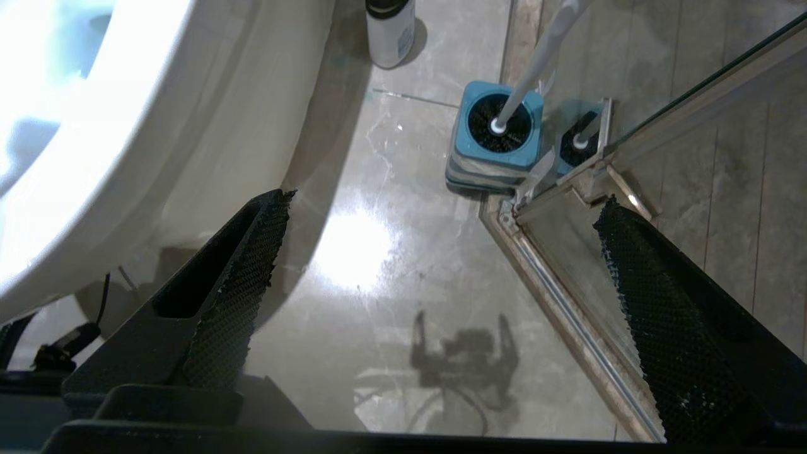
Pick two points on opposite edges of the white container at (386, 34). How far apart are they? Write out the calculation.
Physical span ≈ 7.2 cm
Opposite edges: (368, 34), (413, 34)
Span in pixels = 413 - 368 = 45 px
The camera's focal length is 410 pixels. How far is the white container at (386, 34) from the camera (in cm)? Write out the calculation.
Depth = focal length × physical span / span in pixels = 410 × 7.2 / 45 = 65.6 cm
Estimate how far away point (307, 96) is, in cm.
67.4
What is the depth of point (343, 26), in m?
0.721
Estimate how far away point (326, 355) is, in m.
0.604
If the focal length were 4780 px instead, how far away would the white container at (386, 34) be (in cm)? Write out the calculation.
Depth = focal length × physical span / span in pixels = 4780 × 7.2 / 45 = 764.8 cm
